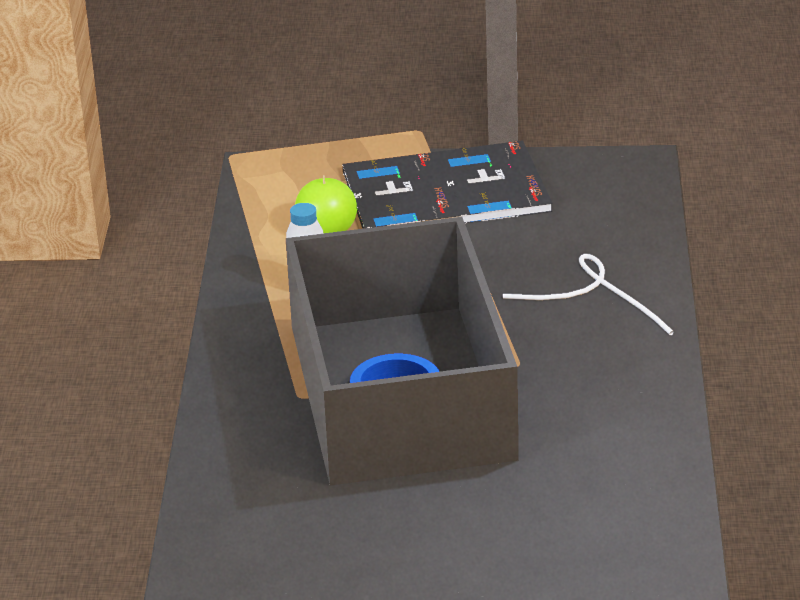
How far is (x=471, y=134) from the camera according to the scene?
4750 millimetres

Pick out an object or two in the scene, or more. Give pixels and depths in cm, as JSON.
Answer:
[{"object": "book", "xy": [448, 186], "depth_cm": 309.5}]

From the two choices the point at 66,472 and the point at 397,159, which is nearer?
the point at 397,159

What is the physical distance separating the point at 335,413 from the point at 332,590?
19.3cm

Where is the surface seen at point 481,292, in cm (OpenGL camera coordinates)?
(8.7, 0.8, -270.2)

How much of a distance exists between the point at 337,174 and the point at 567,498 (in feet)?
2.340

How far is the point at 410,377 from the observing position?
8.434ft

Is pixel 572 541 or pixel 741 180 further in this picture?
pixel 741 180

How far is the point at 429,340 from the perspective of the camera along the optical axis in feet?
9.294

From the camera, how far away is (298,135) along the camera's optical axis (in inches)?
187.86

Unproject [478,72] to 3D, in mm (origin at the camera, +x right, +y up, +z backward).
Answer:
(154, 446, -4954)

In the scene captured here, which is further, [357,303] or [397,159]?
[397,159]

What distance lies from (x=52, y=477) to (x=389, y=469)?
54.74 inches

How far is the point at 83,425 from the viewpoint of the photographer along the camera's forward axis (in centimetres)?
401.8

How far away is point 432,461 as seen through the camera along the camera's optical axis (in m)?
2.627

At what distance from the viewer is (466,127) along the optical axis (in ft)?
15.661

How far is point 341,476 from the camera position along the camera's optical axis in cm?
261.8

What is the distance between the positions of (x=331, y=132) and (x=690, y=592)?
2.430 metres
